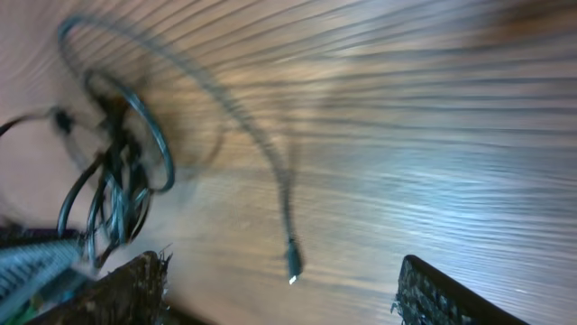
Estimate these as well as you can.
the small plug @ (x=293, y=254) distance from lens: 248 millimetres
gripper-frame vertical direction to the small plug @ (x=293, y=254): down
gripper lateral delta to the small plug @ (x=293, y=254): 6 millimetres to the right
